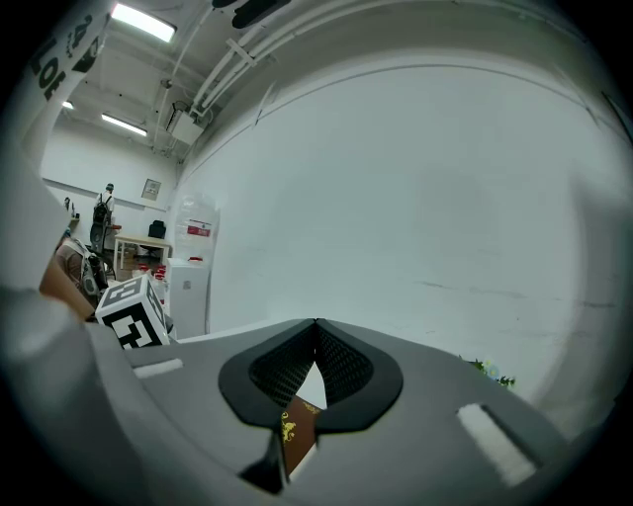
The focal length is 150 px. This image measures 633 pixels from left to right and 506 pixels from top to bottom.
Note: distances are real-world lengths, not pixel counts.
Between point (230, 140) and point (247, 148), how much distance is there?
561 mm

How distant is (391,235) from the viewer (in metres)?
0.433

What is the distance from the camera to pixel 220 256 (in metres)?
0.907

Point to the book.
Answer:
(296,437)

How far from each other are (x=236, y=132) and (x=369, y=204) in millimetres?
1594

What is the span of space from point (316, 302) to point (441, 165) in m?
0.637

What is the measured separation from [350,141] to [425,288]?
611 millimetres

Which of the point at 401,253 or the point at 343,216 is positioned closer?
the point at 401,253

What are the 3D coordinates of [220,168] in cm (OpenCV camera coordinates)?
(-95.3, -78.6, 119.7)

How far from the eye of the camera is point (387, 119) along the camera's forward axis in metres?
0.467

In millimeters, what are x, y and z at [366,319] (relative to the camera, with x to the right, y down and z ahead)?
(150, 219, 429)

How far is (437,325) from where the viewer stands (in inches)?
12.92

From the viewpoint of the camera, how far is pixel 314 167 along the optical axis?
613 mm

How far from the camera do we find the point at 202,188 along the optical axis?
1.397m

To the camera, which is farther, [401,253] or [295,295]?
[295,295]

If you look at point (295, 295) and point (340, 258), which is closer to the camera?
point (340, 258)

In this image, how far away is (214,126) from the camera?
193.5 cm

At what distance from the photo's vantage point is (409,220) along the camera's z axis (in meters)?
0.410
